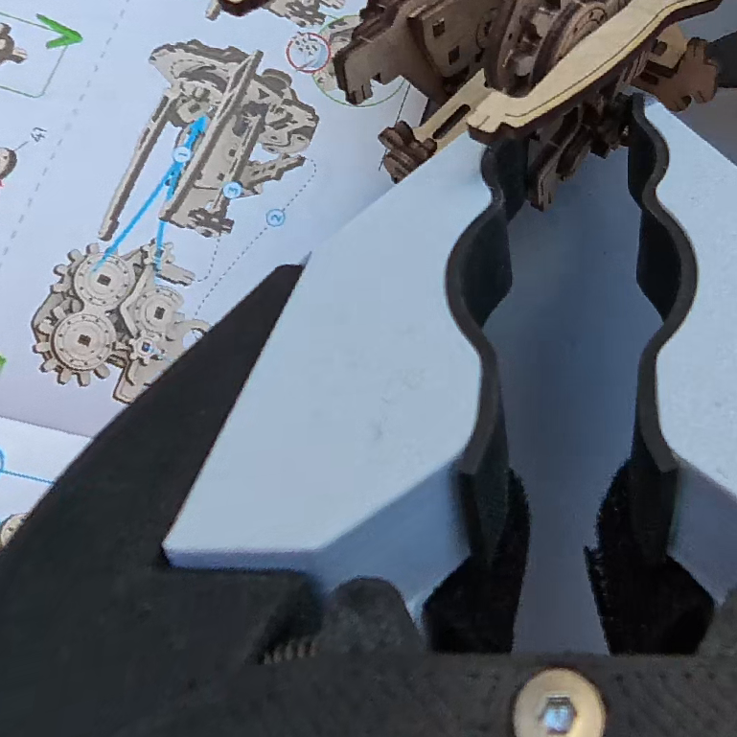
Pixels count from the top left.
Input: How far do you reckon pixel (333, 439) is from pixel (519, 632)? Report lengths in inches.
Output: They're about 5.0 inches apart.
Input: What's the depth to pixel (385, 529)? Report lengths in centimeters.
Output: Close to 7.4 centimeters.
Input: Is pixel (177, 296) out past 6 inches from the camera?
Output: yep
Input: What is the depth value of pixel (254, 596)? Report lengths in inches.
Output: It's roughly 2.8 inches from the lens.
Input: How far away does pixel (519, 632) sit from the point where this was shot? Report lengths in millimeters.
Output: I'd say 190 millimeters.
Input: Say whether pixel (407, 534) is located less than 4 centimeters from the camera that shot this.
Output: nope
